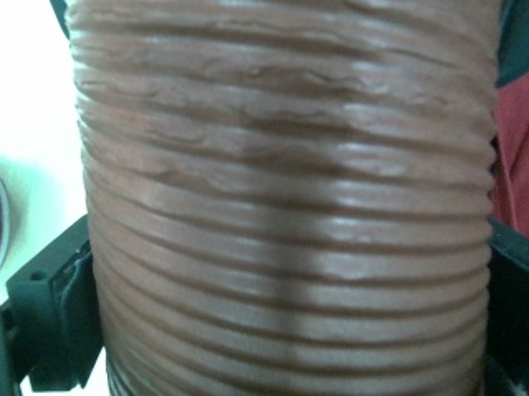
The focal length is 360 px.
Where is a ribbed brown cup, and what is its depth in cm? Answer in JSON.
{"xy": [286, 121], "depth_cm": 4.5}
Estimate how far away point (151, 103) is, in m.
0.049
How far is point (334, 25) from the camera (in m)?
0.042
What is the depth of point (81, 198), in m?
0.171
